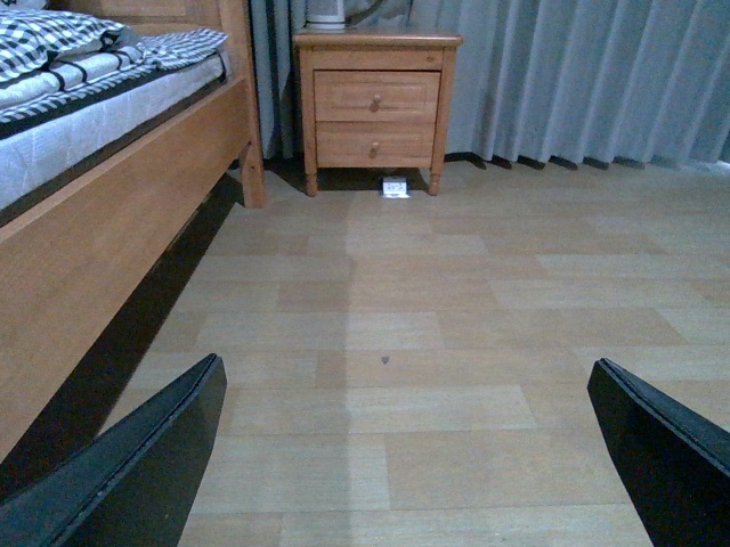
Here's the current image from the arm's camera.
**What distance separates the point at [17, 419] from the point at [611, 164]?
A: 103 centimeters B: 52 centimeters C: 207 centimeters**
C

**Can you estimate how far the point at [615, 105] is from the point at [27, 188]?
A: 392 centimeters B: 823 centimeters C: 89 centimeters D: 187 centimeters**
D

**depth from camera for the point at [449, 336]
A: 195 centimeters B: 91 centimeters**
B

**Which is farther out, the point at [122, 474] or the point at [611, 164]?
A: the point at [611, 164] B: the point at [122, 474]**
A

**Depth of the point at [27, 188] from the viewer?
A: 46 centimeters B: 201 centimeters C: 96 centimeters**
A

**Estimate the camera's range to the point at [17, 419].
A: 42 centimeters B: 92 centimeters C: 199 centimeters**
A

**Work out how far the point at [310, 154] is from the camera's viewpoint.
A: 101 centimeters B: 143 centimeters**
B

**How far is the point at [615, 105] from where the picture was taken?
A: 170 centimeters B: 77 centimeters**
A

